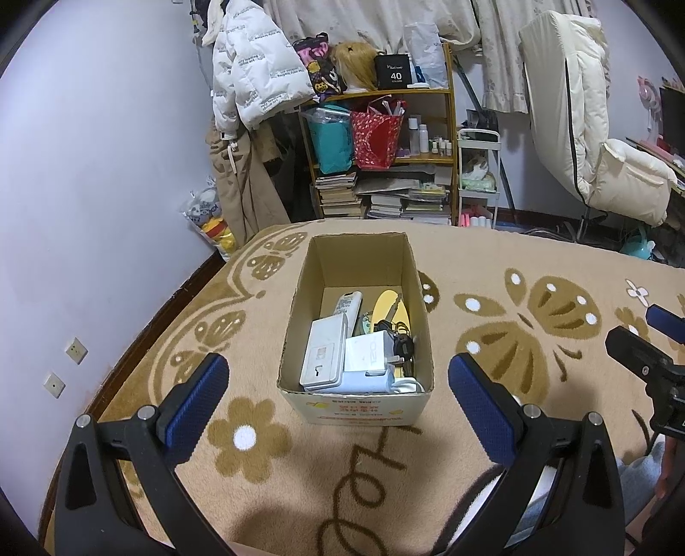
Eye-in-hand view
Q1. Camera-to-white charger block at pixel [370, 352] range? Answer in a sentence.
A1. The camera is 11.7 in from the white charger block at pixel [370, 352].

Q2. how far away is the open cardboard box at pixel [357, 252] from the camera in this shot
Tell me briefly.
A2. 15.9 in, roughly.

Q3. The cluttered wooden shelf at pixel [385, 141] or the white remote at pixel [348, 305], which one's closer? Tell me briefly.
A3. The white remote, it seems.

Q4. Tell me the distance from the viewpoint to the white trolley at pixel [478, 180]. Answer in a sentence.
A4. It's roughly 39.5 in from the lens.

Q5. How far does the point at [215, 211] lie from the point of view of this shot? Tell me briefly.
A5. Looks like 45.9 in.

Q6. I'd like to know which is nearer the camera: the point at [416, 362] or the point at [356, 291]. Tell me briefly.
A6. Looks like the point at [416, 362].

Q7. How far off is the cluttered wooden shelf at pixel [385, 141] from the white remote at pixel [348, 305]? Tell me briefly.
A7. roughly 32.9 in

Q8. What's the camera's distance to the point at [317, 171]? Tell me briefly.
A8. 47.4 in or so.

